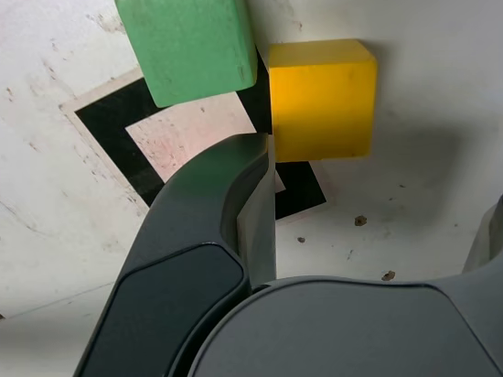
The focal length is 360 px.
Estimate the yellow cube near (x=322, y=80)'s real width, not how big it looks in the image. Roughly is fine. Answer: approx. 4cm
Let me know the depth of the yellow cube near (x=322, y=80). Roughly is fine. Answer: approx. 13cm
